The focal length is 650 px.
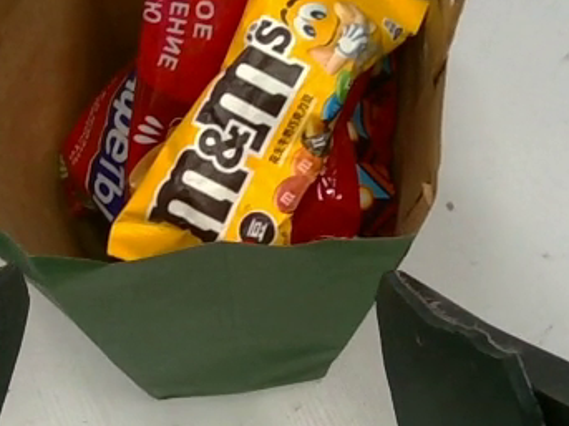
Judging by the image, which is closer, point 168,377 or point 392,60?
point 392,60

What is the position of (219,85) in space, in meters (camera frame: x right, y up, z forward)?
(-0.022, 0.044, 0.221)

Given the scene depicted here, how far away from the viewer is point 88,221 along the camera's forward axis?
36.2 centimetres

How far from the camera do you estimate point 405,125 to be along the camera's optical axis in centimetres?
25.8

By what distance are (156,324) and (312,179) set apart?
0.262 ft

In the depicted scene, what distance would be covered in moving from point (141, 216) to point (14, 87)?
0.114 meters

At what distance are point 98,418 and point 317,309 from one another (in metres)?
0.234

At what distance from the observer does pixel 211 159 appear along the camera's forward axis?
0.220 meters

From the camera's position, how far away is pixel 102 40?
342 millimetres

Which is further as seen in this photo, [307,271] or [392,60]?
[392,60]

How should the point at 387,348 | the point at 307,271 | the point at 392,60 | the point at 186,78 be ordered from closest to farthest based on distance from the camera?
1. the point at 387,348
2. the point at 307,271
3. the point at 186,78
4. the point at 392,60

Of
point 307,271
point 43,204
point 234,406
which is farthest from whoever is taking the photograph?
point 234,406

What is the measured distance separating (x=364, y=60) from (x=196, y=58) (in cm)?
6.2

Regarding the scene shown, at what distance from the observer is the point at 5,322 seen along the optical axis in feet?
0.434

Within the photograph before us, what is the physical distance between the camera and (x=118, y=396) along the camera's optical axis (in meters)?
0.423

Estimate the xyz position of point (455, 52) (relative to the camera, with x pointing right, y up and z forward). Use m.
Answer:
(0.134, 0.127, 0.526)

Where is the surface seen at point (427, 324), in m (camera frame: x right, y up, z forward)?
(0.025, -0.019, 0.116)

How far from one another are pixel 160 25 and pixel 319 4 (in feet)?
0.188

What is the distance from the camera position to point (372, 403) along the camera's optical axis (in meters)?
0.431

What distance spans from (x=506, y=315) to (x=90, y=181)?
30.0cm

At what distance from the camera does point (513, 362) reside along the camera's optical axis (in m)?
0.093

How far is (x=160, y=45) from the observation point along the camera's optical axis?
0.769 feet

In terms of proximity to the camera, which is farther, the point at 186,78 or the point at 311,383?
the point at 311,383
